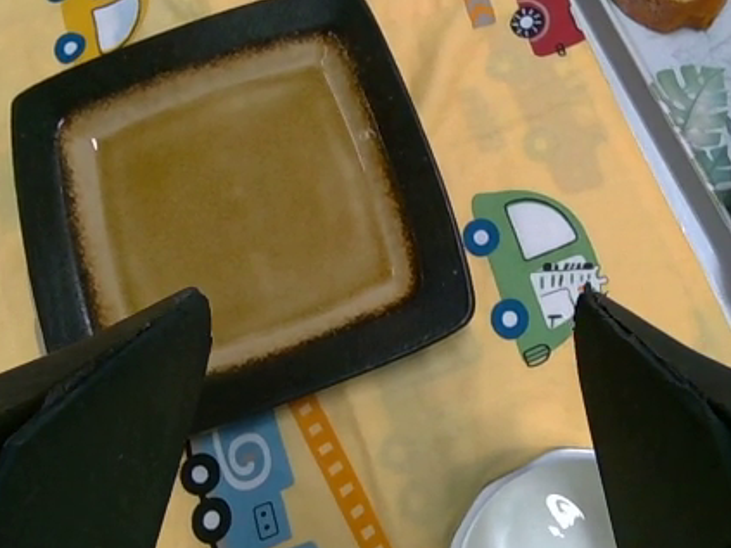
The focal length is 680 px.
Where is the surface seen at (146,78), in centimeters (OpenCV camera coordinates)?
(-11.3, -10.1, 35.4)

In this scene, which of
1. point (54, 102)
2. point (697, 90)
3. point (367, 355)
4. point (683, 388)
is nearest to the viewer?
point (683, 388)

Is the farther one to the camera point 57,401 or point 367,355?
point 367,355

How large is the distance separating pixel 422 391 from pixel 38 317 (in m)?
0.18

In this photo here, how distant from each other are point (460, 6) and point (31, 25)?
24.6cm

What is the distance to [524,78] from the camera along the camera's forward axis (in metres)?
0.35

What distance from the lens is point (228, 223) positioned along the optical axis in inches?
13.64

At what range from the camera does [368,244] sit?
33.2 cm

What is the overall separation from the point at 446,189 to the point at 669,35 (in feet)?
0.47

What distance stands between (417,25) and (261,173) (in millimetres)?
117

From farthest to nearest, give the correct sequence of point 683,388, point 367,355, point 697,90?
point 697,90
point 367,355
point 683,388

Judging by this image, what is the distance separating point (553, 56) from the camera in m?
0.35

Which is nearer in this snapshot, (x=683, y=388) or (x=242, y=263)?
(x=683, y=388)

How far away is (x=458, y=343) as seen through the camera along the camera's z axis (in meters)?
0.33

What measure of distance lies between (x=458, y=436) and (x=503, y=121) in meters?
0.16

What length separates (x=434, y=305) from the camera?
306 mm

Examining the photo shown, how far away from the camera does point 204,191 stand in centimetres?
35.2

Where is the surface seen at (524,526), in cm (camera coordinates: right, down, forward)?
(6.9, 10.9, 29.4)

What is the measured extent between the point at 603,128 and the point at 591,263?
0.234 feet

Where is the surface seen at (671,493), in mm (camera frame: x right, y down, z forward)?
(43, 31, 93)

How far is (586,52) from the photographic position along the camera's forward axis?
344 mm

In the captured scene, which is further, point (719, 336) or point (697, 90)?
point (697, 90)

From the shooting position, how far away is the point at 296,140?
1.145 feet
